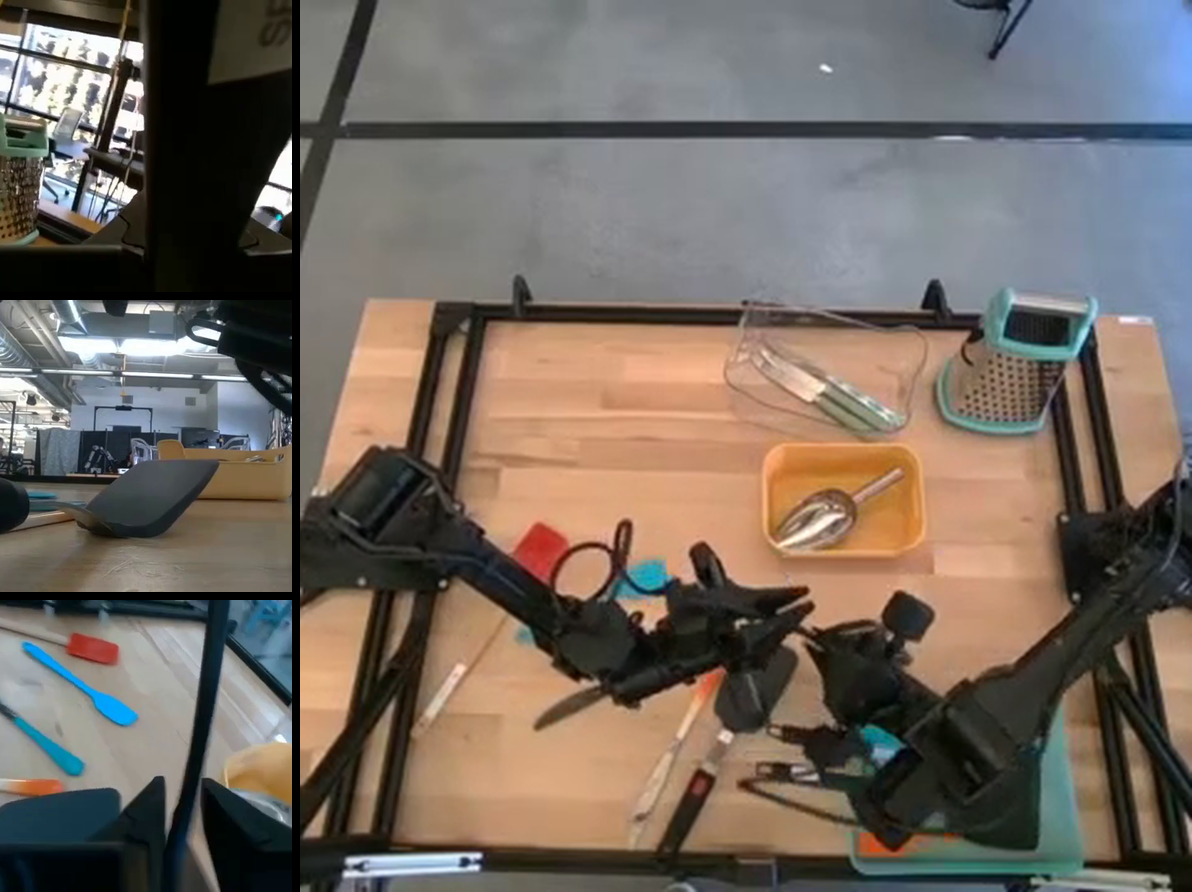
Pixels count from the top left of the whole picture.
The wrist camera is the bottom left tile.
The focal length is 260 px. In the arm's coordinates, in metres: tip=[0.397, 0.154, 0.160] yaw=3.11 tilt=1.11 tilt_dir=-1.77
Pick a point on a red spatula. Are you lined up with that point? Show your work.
Red spatula: pixel (93, 648)
Going straight down, the gripper lands at: (112, 889)
Gap right in the picture ≈ -0.078 m
Gap up in the picture ≈ 0.359 m
Picture right, in the arm's axes = (cos(yaw), sin(yaw)) = (cos(3.11), sin(3.11)) = (-1.000, 0.032)
Picture up, in the arm's axes = (-sin(yaw), cos(yaw)) = (-0.032, -1.000)
Move = gap right × picture right + gap up × picture up = -0.078 × (-1.000, 0.032) + 0.359 × (-0.032, -1.000) = (0.067, -0.361) m
Goal = tip + move = (0.397, 0.154) + (0.067, -0.361) = (0.464, -0.207) m
Distance to move = √(0.067² + (-0.361)²) = 0.367 m
Lined up (within 0.02 m)? 0.367 ≥ 0.02, so no
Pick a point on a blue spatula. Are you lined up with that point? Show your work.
Blue spatula: pixel (81, 685)
Going straight down, the gripper lands at: (112, 889)
Gap right in the picture ≈ -0.079 m
Gap up in the picture ≈ 0.260 m
Picture right, in the arm's axes = (cos(yaw), sin(yaw)) = (cos(3.11), sin(3.11)) = (-1.000, 0.032)
Picture up, in the arm's axes = (-sin(yaw), cos(yaw)) = (-0.032, -1.000)
Move = gap right × picture right + gap up × picture up = -0.079 × (-1.000, 0.032) + 0.260 × (-0.032, -1.000) = (0.071, -0.263) m
Goal = tip + move = (0.397, 0.154) + (0.071, -0.263) = (0.468, -0.109) m
Distance to move = √(0.071² + (-0.263)²) = 0.272 m
Lined up (within 0.02 m)? 0.272 ≥ 0.02, so no
